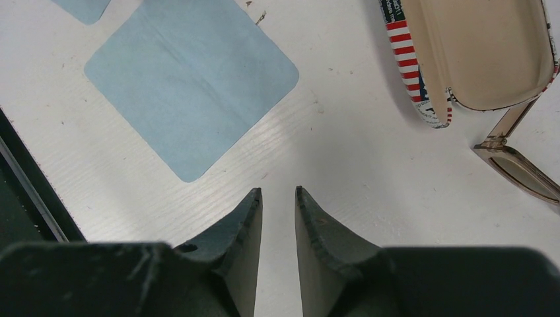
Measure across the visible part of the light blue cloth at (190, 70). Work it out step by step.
Real size ≈ 13.5 cm
Edge pixels: (132, 126), (248, 17)
Size in pixels = sqrt((248 - 132)^2 + (126 - 17)^2) = 159 px
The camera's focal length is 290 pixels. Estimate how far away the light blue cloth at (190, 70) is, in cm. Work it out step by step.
Distance from the camera = focal length * real size / size in pixels = 290 * 13.5 / 159 = 24.6 cm
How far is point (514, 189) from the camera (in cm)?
22.7
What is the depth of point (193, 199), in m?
0.246
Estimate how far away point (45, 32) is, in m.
0.245
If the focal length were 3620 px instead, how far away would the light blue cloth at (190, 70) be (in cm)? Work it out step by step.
Distance from the camera = focal length * real size / size in pixels = 3620 * 13.5 / 159 = 307.4 cm
